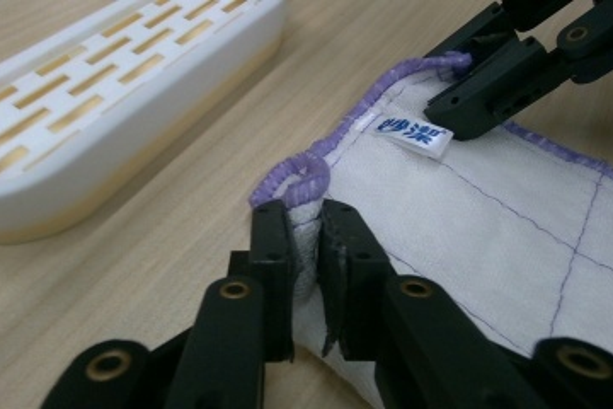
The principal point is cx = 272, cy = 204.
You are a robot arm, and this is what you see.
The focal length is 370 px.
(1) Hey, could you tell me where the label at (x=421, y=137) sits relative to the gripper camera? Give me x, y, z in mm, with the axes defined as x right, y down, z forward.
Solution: (50, -23, 123)
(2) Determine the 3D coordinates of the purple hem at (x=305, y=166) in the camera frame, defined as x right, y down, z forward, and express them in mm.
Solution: (11, -13, 124)
